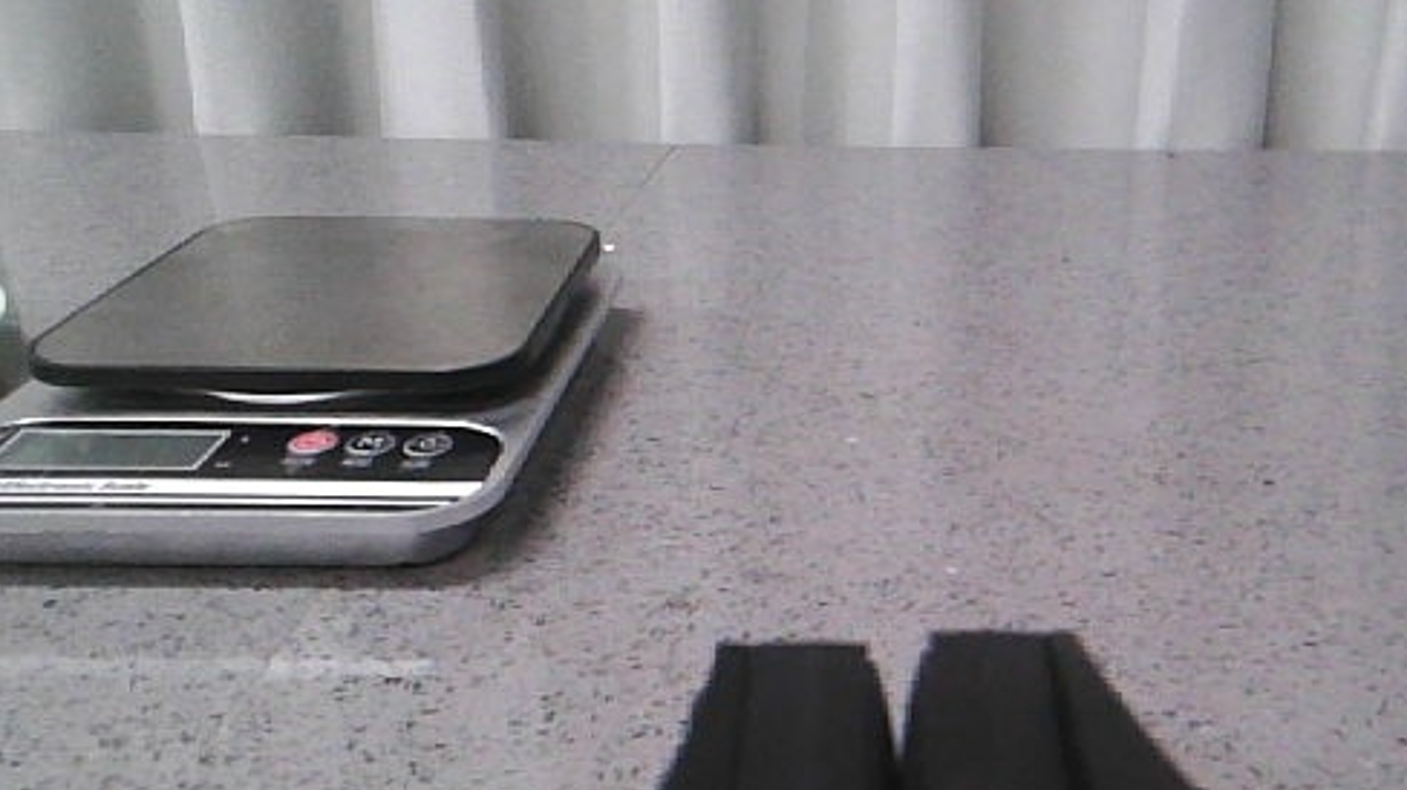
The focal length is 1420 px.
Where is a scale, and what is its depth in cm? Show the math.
Pixel: (307, 390)
Edges: (15, 390), (563, 390)
Apparent size = 563 - 15 = 548 px
Physical size ≈ 14.9 cm
Distance = focal length * physical size / apparent size = 1420 * 14.9 / 548 = 38.6 cm
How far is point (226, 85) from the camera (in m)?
0.796
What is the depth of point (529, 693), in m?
0.300
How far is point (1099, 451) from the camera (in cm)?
41.5
